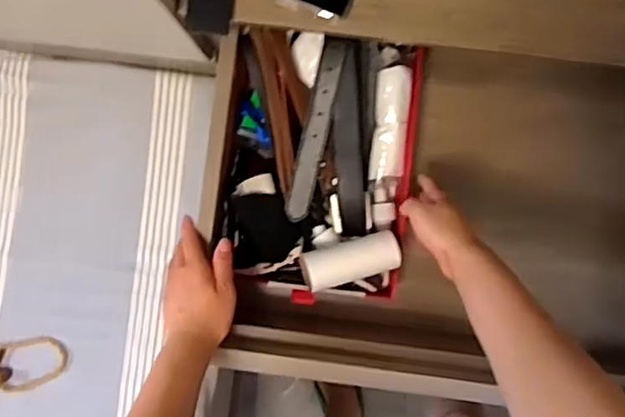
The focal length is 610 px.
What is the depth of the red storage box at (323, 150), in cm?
66.7
